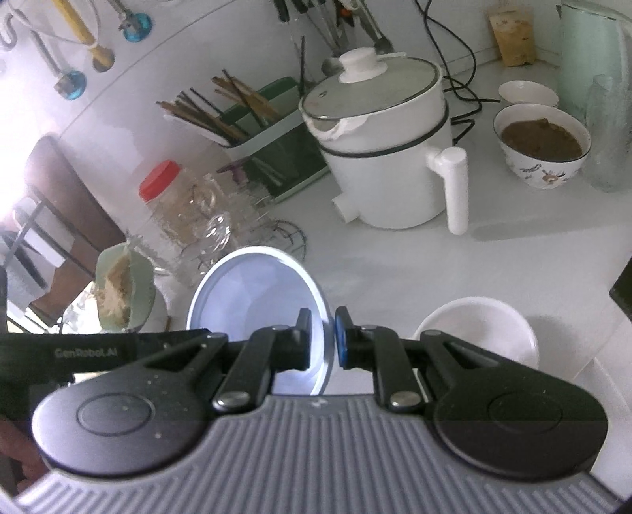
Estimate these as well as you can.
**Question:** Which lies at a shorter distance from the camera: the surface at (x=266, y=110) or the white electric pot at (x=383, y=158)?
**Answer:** Closer: the white electric pot at (x=383, y=158)

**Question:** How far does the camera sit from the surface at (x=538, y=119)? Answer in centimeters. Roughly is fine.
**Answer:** The surface at (x=538, y=119) sits about 33 cm away.

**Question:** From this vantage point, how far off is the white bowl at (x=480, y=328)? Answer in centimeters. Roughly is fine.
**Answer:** Roughly 25 cm from the viewpoint.

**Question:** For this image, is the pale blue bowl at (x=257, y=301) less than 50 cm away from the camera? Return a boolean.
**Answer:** true

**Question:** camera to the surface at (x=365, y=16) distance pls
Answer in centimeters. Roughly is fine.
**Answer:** Maybe 35 cm.

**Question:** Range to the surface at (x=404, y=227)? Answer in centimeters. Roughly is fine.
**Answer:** Depth: 37 cm.

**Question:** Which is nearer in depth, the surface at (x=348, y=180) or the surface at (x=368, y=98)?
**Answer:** The surface at (x=368, y=98) is in front.

